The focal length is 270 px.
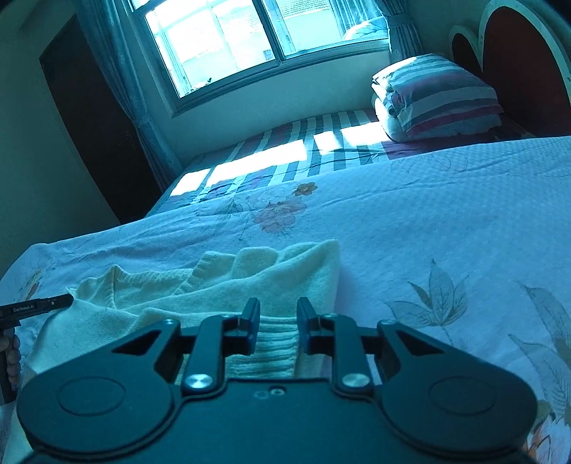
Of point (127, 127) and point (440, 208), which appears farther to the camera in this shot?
point (127, 127)

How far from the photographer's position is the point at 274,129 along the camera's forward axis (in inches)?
67.12

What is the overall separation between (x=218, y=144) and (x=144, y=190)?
85.7 centimetres

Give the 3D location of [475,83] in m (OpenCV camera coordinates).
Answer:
(0.766, -0.626, 0.685)

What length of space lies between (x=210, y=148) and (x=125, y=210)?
1.21m

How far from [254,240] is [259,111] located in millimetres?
1658

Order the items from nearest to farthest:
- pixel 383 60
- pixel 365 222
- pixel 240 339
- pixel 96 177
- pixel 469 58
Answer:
pixel 240 339
pixel 365 222
pixel 469 58
pixel 383 60
pixel 96 177

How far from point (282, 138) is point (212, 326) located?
1.54m

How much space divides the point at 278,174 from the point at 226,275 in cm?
92.9

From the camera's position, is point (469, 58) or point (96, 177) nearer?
point (469, 58)

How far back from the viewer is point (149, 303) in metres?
0.23

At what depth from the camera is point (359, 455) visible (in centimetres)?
3.5

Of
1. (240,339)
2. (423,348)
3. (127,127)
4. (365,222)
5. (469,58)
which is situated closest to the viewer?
(423,348)

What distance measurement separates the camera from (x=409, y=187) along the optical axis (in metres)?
0.24

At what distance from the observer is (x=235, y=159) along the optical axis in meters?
1.50

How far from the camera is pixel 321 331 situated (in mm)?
95

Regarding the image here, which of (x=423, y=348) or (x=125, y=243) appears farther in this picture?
(x=125, y=243)

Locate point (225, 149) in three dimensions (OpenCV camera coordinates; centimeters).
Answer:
(-38.6, -67.0, 178.8)

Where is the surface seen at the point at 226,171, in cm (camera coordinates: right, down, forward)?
(-28.6, -38.8, 137.9)

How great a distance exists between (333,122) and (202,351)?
159.6cm

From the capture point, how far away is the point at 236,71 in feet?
5.23

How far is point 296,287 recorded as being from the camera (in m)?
0.18

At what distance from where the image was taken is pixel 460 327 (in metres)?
0.13
